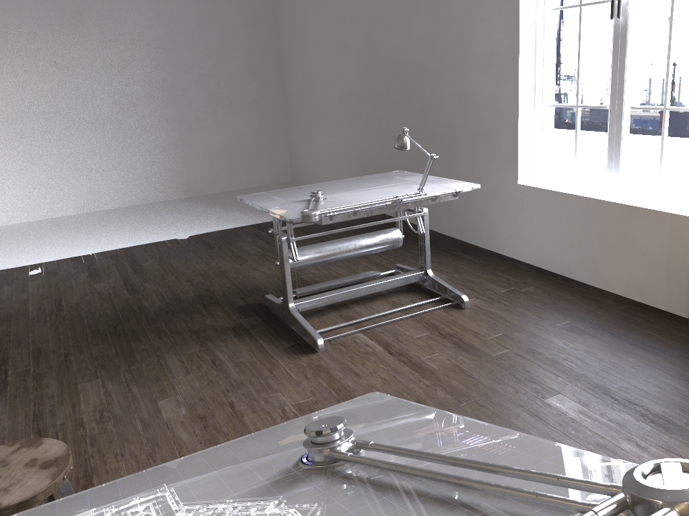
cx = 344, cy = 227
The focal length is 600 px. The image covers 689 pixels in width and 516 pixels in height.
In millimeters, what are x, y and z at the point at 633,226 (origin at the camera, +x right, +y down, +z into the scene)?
(1774, -5, 3658)

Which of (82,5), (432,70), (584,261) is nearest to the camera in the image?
(584,261)

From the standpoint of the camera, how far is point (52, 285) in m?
4.75

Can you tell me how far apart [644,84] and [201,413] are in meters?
6.97

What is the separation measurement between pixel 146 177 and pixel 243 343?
15.6 feet

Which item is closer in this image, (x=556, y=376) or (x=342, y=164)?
(x=556, y=376)

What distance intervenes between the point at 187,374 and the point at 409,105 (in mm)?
3404

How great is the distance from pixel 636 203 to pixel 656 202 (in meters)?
0.11

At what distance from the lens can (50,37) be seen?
6.83 meters

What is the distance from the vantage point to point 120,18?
7.13 metres

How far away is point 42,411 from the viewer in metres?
2.91

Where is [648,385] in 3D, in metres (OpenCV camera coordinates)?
(1.42, 0.74, 2.79)

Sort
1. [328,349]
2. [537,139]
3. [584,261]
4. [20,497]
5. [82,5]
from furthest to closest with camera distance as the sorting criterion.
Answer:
[82,5], [537,139], [584,261], [328,349], [20,497]

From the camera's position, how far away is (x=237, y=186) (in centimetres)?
822

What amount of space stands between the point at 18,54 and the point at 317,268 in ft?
15.1

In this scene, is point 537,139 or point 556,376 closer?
point 556,376

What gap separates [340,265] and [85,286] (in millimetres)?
2018

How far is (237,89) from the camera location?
7949 mm

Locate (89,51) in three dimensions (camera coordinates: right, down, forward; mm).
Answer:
(-3018, -2077, 7042)

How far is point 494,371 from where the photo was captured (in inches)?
118

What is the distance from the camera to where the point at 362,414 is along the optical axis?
59.5 inches

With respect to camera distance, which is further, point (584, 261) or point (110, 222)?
point (110, 222)

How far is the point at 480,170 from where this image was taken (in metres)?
4.85
